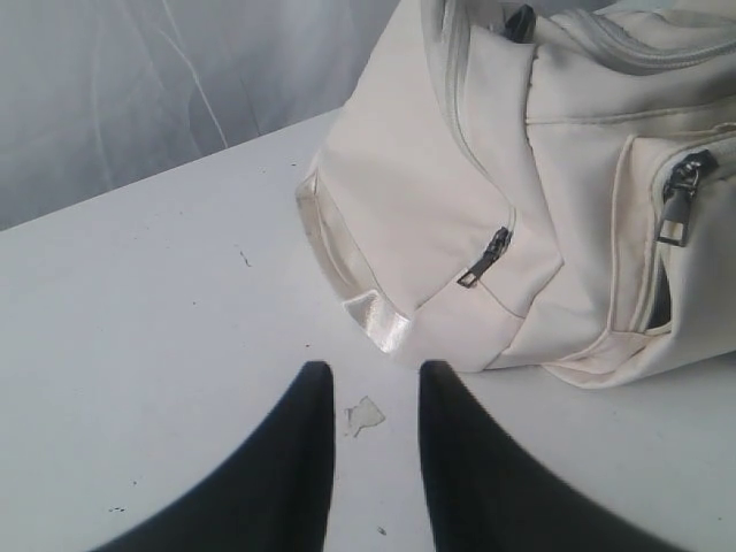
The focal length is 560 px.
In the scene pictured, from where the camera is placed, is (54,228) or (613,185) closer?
(613,185)

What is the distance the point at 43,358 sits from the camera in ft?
1.369

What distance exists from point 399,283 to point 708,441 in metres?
0.175

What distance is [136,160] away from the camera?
72.3cm

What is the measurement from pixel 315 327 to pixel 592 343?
0.604 ft

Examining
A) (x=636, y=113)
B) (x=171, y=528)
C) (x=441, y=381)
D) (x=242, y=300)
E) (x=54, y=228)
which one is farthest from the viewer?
(x=54, y=228)

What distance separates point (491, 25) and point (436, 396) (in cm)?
26.5

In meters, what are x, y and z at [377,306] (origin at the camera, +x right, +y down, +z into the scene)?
(0.007, 0.035, 0.354)

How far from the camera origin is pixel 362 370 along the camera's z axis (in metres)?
0.352

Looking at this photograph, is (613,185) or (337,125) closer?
(613,185)

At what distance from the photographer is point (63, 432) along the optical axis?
0.357 m

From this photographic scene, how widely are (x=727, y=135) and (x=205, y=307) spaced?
0.346 meters

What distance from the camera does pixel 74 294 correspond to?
19.07 inches

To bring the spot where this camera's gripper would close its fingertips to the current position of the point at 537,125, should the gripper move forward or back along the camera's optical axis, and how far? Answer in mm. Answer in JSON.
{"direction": "forward", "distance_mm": 117}

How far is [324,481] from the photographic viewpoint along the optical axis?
0.114 meters

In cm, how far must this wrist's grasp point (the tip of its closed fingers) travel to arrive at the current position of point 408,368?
23.0

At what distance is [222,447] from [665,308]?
0.243 meters

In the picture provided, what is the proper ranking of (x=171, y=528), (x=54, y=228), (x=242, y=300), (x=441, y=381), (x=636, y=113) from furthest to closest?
1. (x=54, y=228)
2. (x=242, y=300)
3. (x=636, y=113)
4. (x=441, y=381)
5. (x=171, y=528)

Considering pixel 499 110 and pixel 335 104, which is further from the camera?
pixel 335 104

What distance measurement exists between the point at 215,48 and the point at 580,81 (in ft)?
1.902

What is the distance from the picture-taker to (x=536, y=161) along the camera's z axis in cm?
24.4

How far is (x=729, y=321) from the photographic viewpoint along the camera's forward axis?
9.86 inches

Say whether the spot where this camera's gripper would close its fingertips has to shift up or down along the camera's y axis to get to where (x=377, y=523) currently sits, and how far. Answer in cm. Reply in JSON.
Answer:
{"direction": "down", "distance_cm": 9.7}

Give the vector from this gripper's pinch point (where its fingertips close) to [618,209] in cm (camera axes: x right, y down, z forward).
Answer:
(10.2, -4.9, 11.4)

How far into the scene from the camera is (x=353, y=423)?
322 mm

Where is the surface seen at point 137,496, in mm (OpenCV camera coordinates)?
(-123, 132, 308)

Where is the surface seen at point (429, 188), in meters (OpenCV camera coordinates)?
(0.040, -0.039, 0.354)
